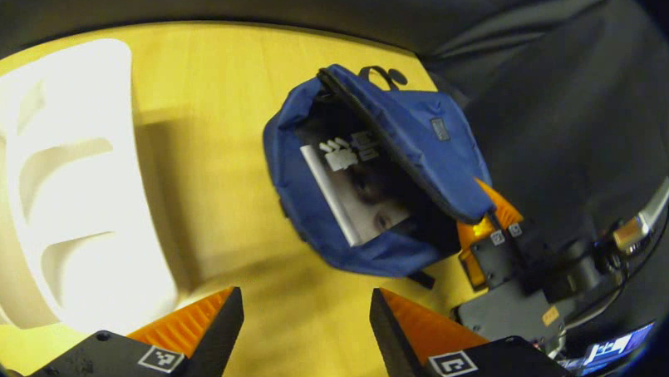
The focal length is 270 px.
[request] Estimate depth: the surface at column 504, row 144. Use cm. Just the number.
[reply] 55.5
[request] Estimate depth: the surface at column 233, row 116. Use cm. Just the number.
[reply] 35.1
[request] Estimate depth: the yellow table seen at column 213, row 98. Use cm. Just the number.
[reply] 34.2
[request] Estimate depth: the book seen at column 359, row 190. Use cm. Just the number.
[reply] 35.9
